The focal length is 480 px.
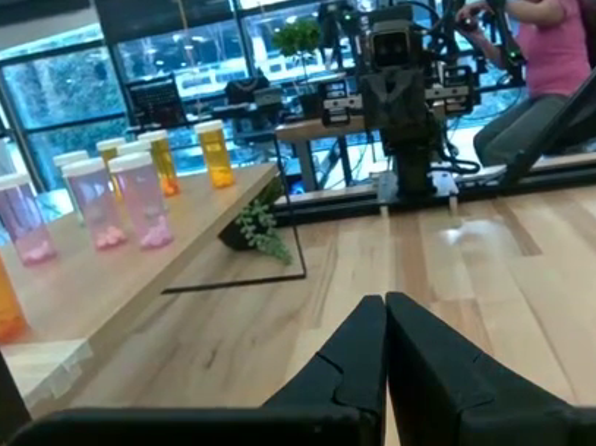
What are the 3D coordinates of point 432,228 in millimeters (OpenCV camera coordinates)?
(189, 8, 650)

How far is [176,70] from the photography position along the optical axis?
4462 mm

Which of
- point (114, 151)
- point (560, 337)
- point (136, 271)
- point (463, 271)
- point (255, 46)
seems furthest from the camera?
point (255, 46)

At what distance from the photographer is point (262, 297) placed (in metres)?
0.556

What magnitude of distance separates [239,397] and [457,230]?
376mm

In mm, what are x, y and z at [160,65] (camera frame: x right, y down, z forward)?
(-1242, -1441, 4463)

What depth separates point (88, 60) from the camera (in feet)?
14.844

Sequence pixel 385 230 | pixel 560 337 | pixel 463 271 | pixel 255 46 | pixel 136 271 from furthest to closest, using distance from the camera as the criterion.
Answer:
pixel 255 46 > pixel 385 230 > pixel 463 271 > pixel 560 337 > pixel 136 271

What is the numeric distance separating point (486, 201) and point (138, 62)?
4.386 metres

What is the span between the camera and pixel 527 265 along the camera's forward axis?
19.39 inches

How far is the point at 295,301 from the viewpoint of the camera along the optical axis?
53.0 centimetres

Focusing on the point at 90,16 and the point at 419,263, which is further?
the point at 90,16

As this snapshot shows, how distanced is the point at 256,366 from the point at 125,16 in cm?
466.3

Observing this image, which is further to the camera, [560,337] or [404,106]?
[404,106]

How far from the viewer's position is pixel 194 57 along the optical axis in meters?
4.414

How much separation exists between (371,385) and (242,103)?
15.043 ft

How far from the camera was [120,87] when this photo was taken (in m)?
4.542

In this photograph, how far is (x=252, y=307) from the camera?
53.7 centimetres

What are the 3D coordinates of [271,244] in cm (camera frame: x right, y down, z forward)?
(-3.5, 3.1, 67.6)

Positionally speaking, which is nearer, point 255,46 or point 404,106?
point 404,106

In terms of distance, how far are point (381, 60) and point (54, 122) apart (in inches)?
190.95

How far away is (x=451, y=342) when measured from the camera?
76 mm

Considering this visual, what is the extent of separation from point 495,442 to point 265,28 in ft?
15.028
